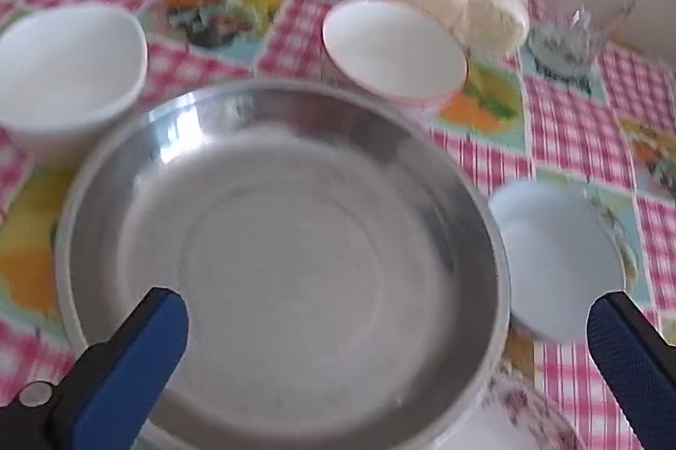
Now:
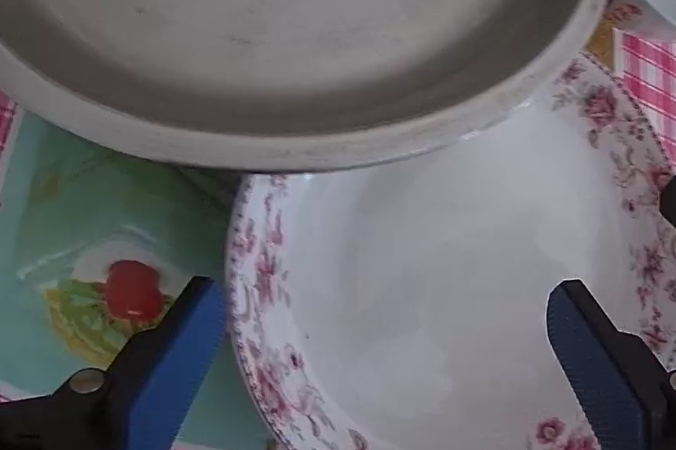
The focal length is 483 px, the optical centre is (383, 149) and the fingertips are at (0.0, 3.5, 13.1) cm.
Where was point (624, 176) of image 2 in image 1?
[540, 440]
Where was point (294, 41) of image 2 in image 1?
[307, 400]
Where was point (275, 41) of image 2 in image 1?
[295, 400]
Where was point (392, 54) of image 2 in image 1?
[368, 405]
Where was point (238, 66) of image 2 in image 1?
[274, 418]
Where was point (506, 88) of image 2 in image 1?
[437, 427]
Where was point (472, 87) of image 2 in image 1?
[416, 426]
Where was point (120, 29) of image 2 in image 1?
[196, 390]
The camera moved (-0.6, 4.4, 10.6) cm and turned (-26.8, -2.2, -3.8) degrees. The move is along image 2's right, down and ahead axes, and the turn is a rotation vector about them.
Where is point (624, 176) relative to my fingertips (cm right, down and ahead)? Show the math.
Same point in image 1: (540, 440)
Lens distortion: large, but it mostly cancels out here
Without the rotation = (540, 440) rotated by (26.8, 2.2, 3.8) degrees = (526, 195)
Shift in x = 526 - 624 = -98 px
Pixels from centre = 526 - 383 = 143 px
Depth = (focal length * move right - pixels from centre * move ahead) / shift = (483 * (-0.6) - 143 * 10.6) / (-98) = (-289.8 - 1515.8) / (-98) = -1805.6 / (-98) = 18.4 cm
Right of the camera ~ 10.0 cm
Down from the camera ~ 1.1 cm
Offset = (right, down, depth) - fingertips = (10.0, 1.1, 18.4) - (0.0, 3.5, 13.1) = (10.0, -2.4, 5.3) cm
Between the fingers? no
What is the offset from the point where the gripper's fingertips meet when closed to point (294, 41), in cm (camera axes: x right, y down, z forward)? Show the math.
Same point in image 1: (307, 400)
Lens distortion: too large to triangulate
Estimated depth ~ 14.1 cm
Right of the camera ~ -2.7 cm
Down from the camera ~ -3.3 cm
Offset = (right, down, depth) - fingertips = (-2.7, -3.3, 14.1) - (0.0, 3.5, 13.1) = (-2.7, -6.8, 1.0) cm
Between the fingers? no
